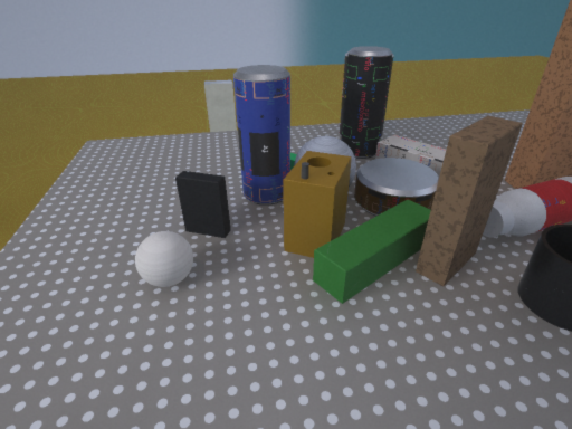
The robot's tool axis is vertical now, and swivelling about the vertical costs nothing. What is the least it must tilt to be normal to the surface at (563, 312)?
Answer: 89 degrees
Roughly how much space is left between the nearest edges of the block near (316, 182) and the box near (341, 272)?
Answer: 0.9 cm
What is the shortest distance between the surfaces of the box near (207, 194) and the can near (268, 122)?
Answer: 5.0 cm
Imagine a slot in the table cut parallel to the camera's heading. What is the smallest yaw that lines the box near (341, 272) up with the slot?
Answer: 51 degrees
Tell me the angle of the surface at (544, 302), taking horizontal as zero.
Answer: 89 degrees
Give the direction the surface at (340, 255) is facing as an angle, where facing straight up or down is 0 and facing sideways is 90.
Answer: 0 degrees
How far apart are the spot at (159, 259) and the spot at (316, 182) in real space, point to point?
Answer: 12.9 cm
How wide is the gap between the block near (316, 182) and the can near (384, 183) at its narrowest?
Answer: 2.9 cm
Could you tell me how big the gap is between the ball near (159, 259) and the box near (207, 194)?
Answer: 4.1 cm
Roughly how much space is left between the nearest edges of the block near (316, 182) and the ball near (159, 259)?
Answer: 7.7 cm
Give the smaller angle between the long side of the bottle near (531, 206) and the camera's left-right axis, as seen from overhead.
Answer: 22 degrees
